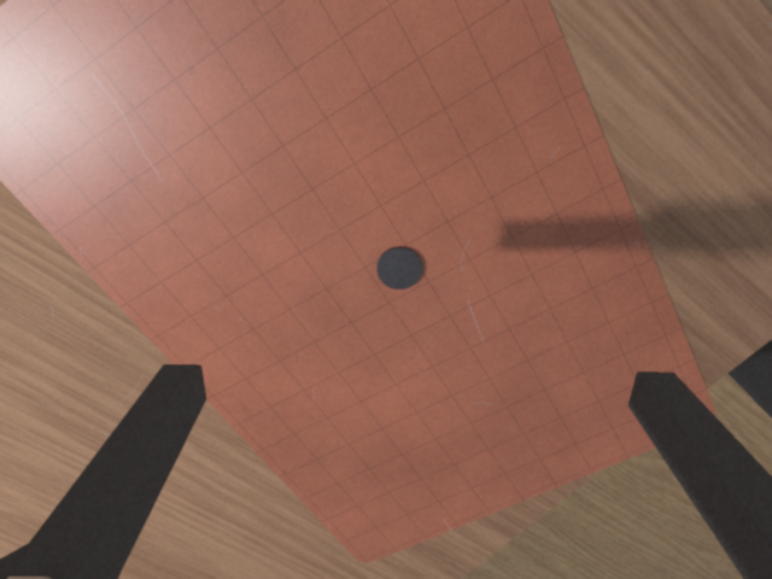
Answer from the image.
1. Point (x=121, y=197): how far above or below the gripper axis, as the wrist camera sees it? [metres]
It's 0.021 m up.
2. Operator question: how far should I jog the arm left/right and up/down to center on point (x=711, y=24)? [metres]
Roughly 0.104 m to the right and 0.081 m up.
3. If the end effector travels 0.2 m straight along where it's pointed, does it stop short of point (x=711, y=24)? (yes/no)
No.
